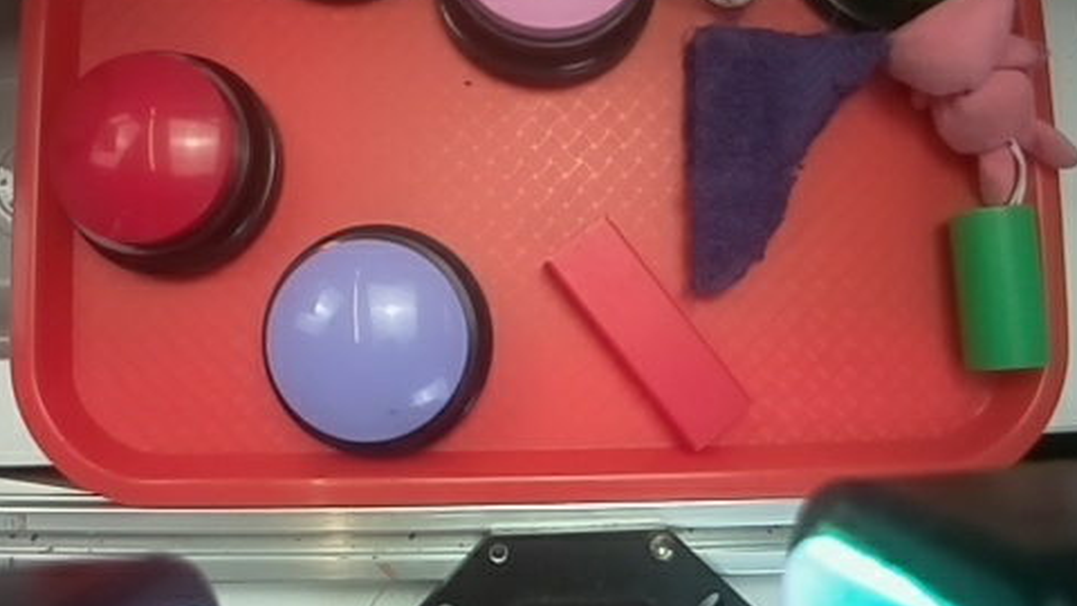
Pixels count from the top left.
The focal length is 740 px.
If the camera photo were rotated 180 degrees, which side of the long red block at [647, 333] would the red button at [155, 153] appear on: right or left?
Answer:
Right.
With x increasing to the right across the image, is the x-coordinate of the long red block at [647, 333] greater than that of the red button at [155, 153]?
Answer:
Yes.
